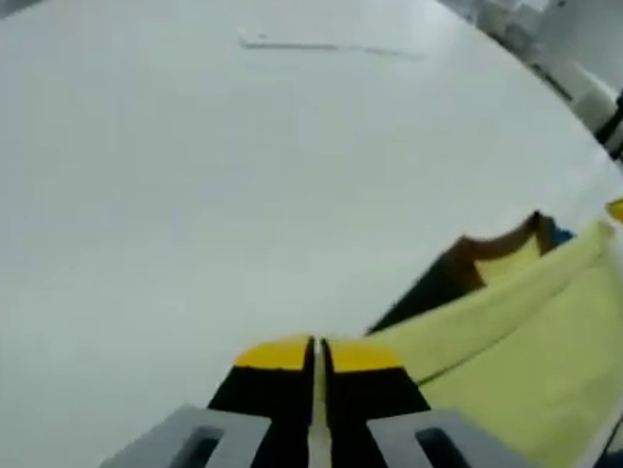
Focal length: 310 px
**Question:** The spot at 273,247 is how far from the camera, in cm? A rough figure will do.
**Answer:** 19

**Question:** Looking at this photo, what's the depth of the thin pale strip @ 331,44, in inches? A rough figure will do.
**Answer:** 15

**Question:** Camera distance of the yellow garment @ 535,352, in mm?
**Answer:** 168

